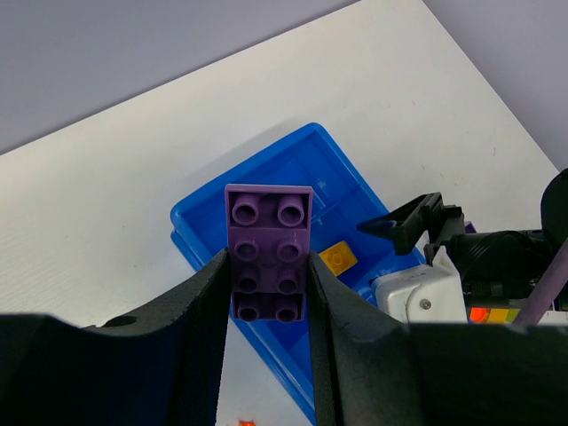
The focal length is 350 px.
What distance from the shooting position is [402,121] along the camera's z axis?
56.4 centimetres

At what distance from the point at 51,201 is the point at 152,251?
112mm

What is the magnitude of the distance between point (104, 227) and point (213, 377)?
30.7 cm

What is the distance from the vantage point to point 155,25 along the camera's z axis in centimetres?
34.5

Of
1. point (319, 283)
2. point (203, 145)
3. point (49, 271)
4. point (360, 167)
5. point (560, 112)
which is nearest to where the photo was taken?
point (319, 283)

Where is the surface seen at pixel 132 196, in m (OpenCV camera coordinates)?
(-0.166, -0.021, 0.383)

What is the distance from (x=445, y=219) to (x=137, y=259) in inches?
11.95

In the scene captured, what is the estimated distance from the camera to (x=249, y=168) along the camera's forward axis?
35.0 centimetres

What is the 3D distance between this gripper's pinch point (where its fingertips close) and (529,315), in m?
0.152

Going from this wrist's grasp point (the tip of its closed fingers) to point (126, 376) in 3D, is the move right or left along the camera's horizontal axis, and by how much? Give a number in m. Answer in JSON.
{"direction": "left", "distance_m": 0.019}

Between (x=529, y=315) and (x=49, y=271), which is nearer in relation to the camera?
(x=529, y=315)

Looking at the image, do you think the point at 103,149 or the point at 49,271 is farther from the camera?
the point at 103,149

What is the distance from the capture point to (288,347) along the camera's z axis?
388mm

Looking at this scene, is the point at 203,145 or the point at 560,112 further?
the point at 560,112

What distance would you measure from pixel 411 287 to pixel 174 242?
0.879 ft

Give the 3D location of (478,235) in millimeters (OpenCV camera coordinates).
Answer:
(147, 15, 259)

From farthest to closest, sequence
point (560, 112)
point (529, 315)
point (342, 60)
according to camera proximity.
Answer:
point (560, 112), point (342, 60), point (529, 315)

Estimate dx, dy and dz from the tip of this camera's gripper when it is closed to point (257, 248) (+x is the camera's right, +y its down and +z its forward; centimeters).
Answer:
(-0.4, -0.5, -1.3)

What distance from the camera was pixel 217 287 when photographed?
0.111 m

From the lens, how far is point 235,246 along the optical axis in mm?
136

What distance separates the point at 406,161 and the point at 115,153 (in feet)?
1.351

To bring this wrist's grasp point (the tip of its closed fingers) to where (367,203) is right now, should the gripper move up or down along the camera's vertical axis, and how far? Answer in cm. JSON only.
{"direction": "up", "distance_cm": 3.1}

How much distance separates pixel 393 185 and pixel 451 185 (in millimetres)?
116

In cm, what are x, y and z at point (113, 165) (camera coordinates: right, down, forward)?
(-18.9, -5.6, 38.6)

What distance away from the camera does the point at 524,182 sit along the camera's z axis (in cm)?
62.9

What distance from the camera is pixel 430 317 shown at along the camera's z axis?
19.1cm

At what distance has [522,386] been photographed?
0.031m
